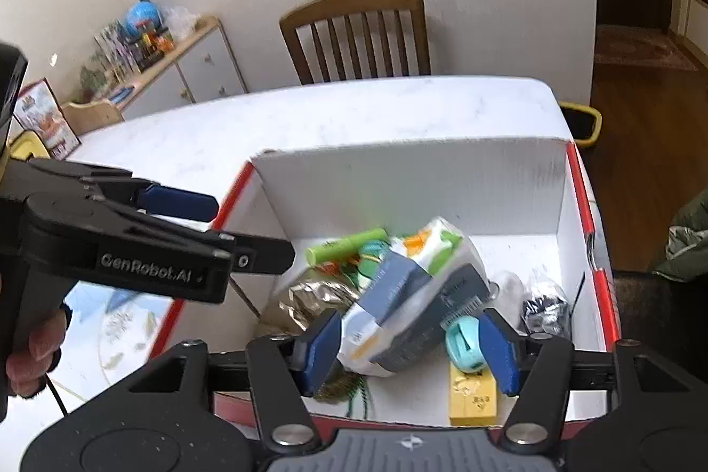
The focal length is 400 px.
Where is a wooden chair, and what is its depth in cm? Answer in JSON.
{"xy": [367, 26], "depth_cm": 112.5}
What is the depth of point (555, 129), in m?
0.474
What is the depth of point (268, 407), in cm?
6.3
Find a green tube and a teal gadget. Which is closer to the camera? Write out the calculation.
Green tube: pixel (345, 246), depth ≈ 34.7 cm
Teal gadget: pixel (464, 343), depth ≈ 24.8 cm
Comparison: 24.8 < 34.7
Answer: teal gadget
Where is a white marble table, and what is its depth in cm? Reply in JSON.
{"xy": [360, 112], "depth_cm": 57.1}
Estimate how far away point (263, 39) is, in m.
1.256
